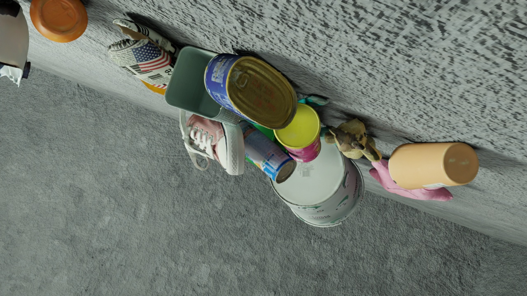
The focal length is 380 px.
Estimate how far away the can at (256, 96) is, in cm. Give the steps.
Edges: (206, 66), (296, 111)
True size ≈ 13.5 cm
Size in the image = √((296 - 206)² + (111 - 66)²) = 101 px
Depth = focal length · true size / size in the image = 380 · 13.5 / 101 = 50.8 cm
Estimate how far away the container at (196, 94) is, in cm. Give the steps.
Edges: (165, 92), (240, 118)
True size ≈ 12.1 cm
Size in the image = √((240 - 165)² + (118 - 92)²) = 79 px
Depth = focal length · true size / size in the image = 380 · 12.1 / 79 = 58.2 cm
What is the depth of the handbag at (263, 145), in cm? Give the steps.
Edges: (239, 124), (285, 164)
True size ≈ 13.3 cm
Size in the image = √((285 - 239)² + (164 - 124)²) = 61 px
Depth = focal length · true size / size in the image = 380 · 13.3 / 61 = 82.9 cm
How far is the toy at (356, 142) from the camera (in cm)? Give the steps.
Edges: (327, 125), (379, 161)
True size ≈ 10.7 cm
Size in the image = √((379 - 327)² + (161 - 125)²) = 63 px
Depth = focal length · true size / size in the image = 380 · 10.7 / 63 = 64.5 cm
